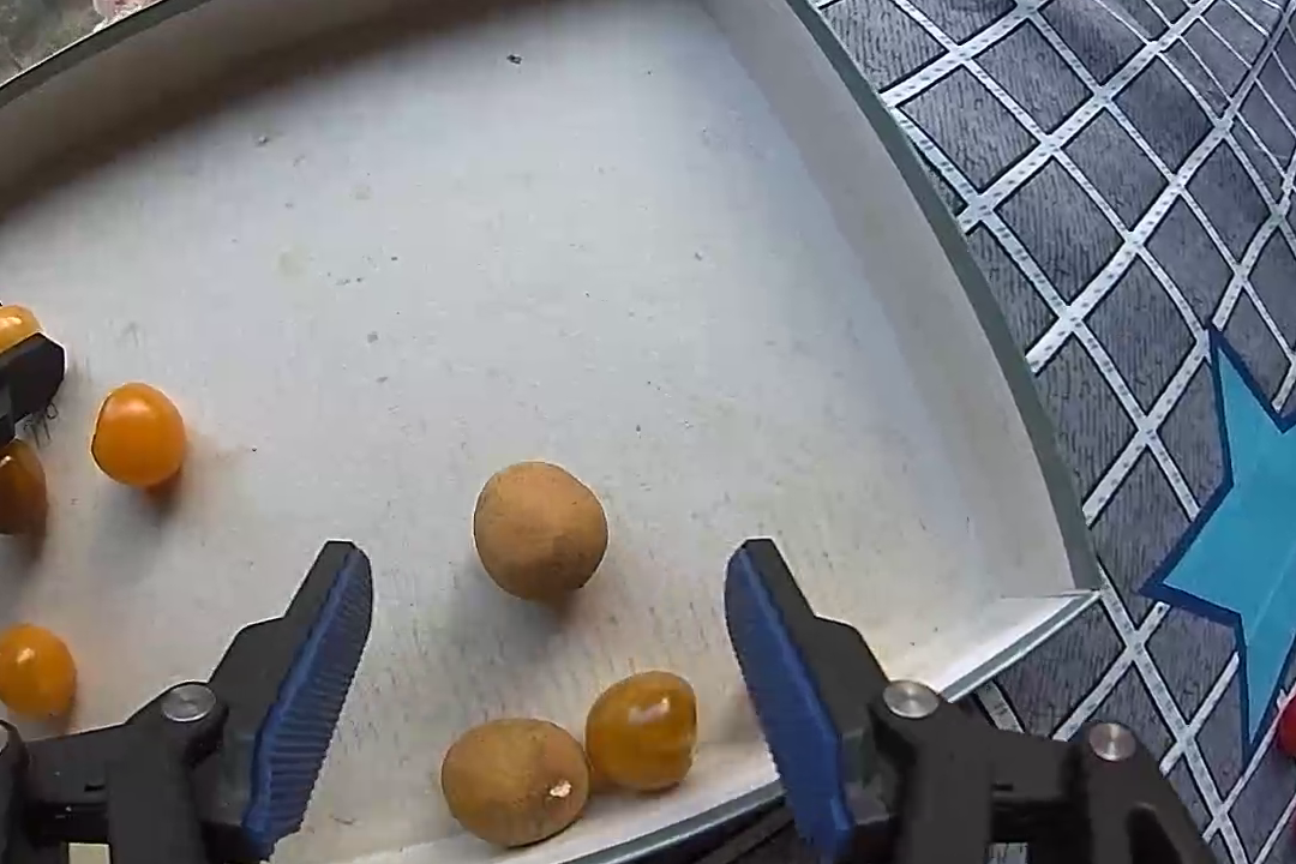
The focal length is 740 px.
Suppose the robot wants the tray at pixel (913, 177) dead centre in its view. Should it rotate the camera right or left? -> Right.
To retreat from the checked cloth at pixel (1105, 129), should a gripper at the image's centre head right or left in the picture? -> Left.
